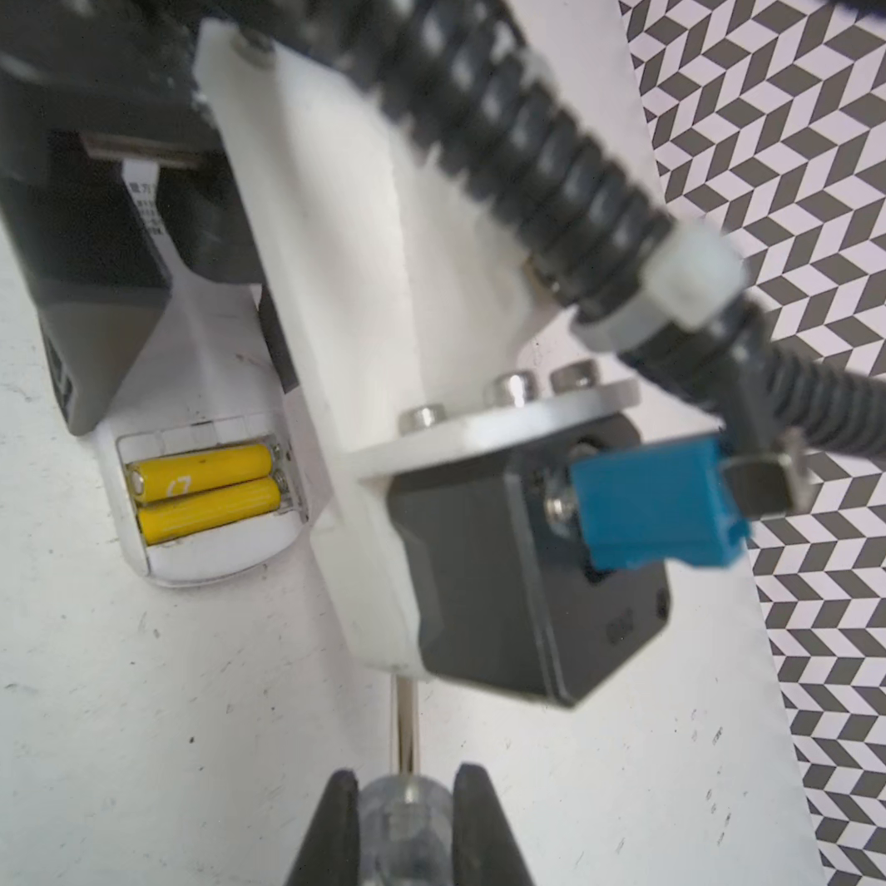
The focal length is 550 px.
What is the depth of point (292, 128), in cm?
7.7
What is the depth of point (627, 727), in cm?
32.1
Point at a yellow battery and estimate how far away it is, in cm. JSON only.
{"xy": [202, 511], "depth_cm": 15.7}
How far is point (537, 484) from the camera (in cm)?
7.0
